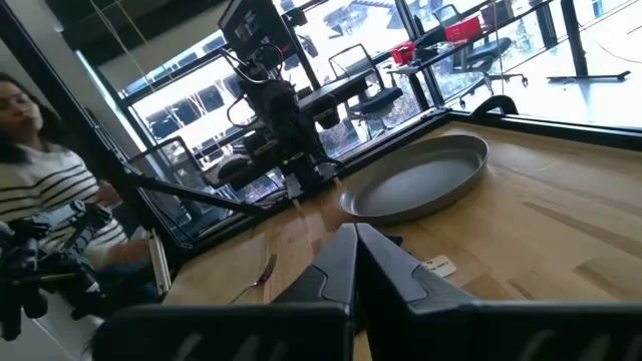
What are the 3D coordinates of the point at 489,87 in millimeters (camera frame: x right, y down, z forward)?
(1598, -923, 3177)

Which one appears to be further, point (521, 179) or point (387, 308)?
point (521, 179)

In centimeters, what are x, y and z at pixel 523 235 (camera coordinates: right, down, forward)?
(21.0, 5.7, 34.5)

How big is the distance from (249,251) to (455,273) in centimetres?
41.1

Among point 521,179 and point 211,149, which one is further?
point 211,149

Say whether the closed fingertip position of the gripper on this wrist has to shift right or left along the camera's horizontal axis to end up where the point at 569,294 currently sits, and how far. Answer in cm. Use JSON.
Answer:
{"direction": "right", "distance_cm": 19.0}

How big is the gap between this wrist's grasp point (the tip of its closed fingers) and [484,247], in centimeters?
30.2

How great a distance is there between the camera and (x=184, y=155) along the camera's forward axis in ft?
7.478

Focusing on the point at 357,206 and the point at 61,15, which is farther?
the point at 61,15

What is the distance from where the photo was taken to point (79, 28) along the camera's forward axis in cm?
271.5

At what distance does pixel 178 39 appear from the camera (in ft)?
9.601

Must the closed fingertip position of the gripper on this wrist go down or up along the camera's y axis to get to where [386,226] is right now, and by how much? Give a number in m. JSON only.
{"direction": "down", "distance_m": 0.047}

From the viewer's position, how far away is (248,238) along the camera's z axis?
69.6cm

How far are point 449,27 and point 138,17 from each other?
260.3 cm

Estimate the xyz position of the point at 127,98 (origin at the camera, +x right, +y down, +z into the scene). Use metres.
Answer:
(-1.794, -0.753, 2.932)

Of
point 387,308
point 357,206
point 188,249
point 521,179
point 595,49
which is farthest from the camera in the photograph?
point 595,49

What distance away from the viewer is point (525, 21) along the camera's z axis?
306.5 centimetres

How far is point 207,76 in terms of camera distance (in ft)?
9.964

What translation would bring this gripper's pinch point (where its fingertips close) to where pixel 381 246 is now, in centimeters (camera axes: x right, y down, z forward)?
(0.4, -0.1, -2.3)

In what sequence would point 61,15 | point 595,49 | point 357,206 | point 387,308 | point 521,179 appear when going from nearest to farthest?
1. point 387,308
2. point 521,179
3. point 357,206
4. point 61,15
5. point 595,49

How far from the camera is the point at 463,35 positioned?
248.4 cm

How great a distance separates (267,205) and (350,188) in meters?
0.222

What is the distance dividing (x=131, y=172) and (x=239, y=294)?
0.356 m

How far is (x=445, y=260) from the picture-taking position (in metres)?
0.366

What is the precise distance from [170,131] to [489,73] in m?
3.144

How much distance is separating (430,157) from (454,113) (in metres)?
0.197

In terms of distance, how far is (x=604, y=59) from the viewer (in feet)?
8.886
